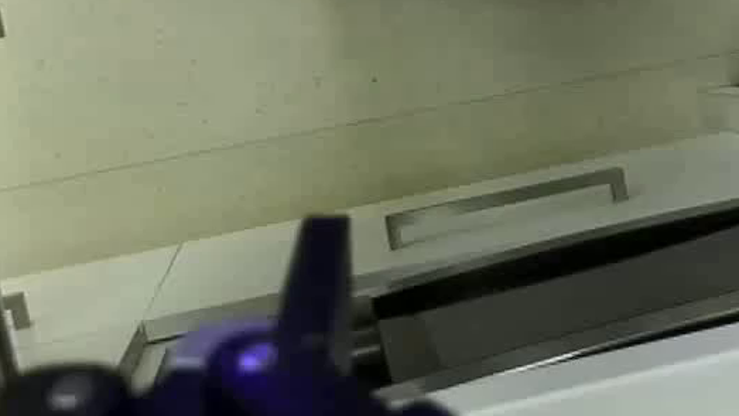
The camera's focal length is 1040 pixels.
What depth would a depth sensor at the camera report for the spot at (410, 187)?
About 140 centimetres from the camera.
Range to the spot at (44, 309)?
108 centimetres or so.
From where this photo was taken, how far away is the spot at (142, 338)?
91 centimetres or so.
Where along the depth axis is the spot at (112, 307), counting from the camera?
Somewhere near 104 centimetres.
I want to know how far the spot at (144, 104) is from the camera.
Maybe 136 centimetres.
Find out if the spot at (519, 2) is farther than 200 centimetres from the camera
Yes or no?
no
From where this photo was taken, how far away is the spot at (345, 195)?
Roughly 139 centimetres from the viewpoint.
